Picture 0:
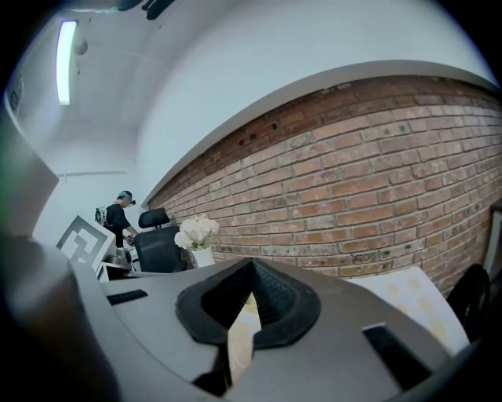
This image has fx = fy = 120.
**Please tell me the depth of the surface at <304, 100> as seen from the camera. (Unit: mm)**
420 millimeters.

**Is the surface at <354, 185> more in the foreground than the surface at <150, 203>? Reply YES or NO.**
YES.

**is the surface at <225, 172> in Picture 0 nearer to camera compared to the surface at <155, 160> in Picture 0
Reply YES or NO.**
YES.

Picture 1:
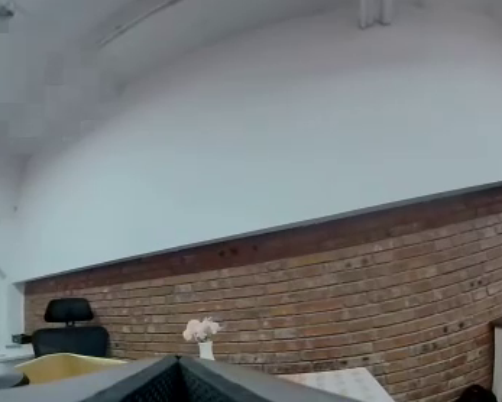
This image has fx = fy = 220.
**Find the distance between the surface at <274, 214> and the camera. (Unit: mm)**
1137 millimeters.

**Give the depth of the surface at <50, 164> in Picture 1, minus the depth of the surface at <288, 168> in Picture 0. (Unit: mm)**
1318 millimeters.

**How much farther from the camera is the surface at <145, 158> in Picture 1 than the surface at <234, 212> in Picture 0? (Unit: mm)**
767 millimeters.

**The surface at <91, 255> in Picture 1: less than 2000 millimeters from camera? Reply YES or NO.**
YES.

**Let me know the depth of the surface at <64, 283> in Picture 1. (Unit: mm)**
1373 millimeters.

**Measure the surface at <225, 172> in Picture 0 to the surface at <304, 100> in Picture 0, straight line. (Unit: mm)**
568 millimeters.

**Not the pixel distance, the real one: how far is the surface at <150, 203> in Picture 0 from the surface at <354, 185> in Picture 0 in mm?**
2651 millimeters.

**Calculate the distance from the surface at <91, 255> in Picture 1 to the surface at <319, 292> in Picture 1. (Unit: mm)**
1499 millimeters.

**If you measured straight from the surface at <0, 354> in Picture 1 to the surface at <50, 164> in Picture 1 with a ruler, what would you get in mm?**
2061 millimeters.

